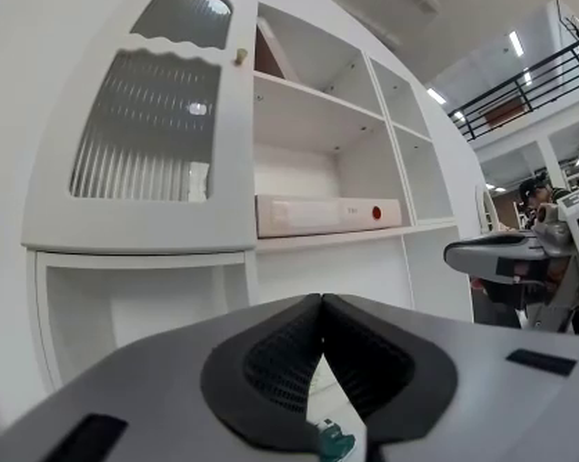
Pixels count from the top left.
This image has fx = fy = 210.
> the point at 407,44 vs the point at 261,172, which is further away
the point at 407,44
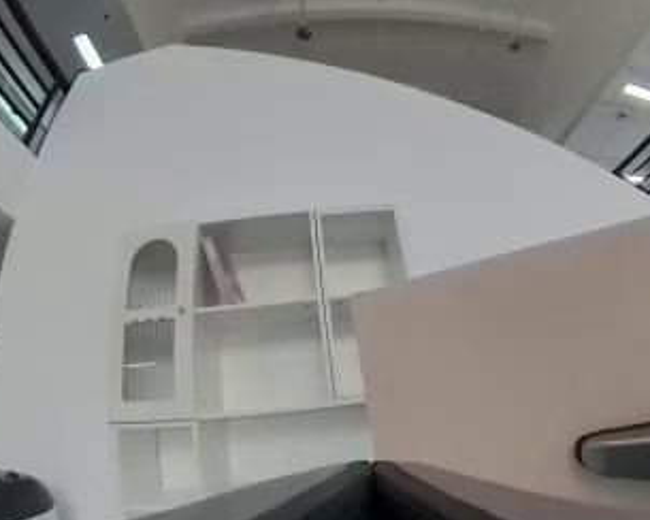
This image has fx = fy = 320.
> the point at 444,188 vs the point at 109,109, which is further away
the point at 109,109
